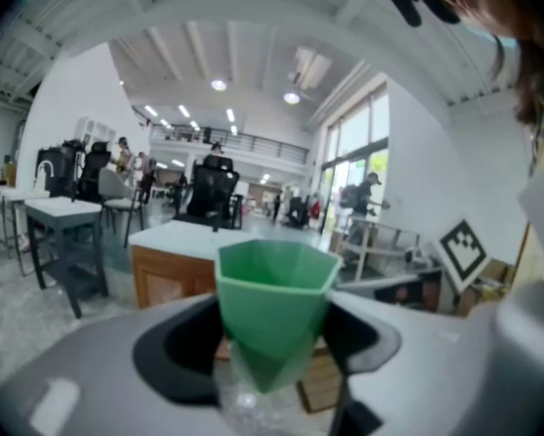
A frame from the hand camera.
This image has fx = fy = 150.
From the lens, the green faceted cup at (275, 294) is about 6.7cm away.
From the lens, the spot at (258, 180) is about 643.2cm away.
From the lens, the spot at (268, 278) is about 11.7cm away.
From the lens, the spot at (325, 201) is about 511.5cm away.
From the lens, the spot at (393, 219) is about 212.7cm away.
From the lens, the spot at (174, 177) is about 557.5cm away.
